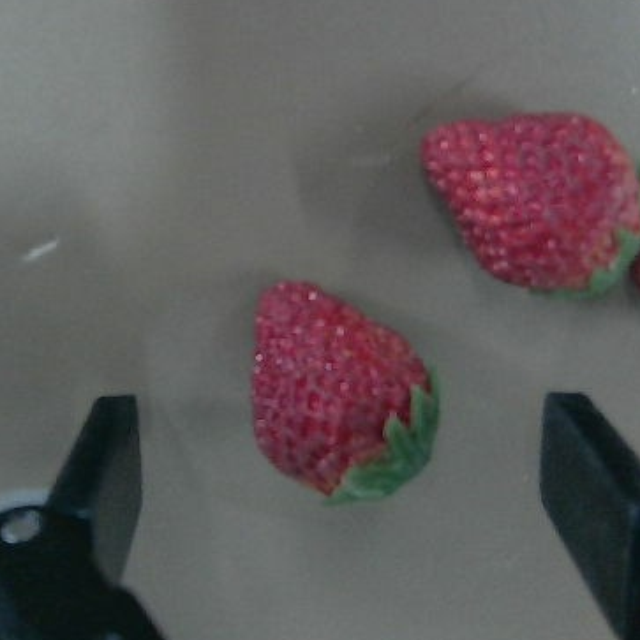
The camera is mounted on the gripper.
Is the strawberry at (344, 395) at a distance of less than 6 centimetres from the tips of the gripper fingers? True or false?
True

